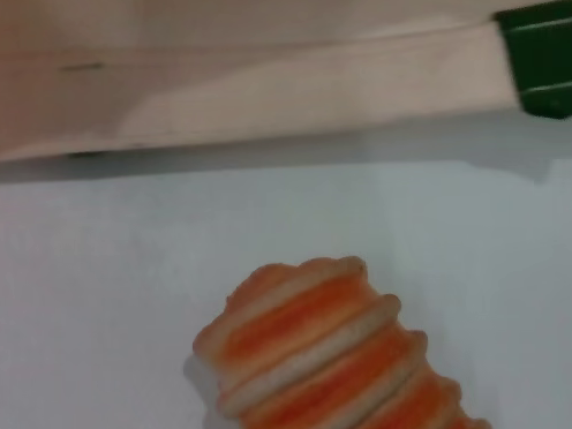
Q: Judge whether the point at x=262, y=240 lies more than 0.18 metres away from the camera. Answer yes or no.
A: yes
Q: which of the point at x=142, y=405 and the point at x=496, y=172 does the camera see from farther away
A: the point at x=496, y=172
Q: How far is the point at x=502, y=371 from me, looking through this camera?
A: around 0.240 metres
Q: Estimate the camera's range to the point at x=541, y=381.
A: around 0.242 metres
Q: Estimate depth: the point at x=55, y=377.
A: around 0.214 metres
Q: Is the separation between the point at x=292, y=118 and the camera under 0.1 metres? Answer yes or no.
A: no
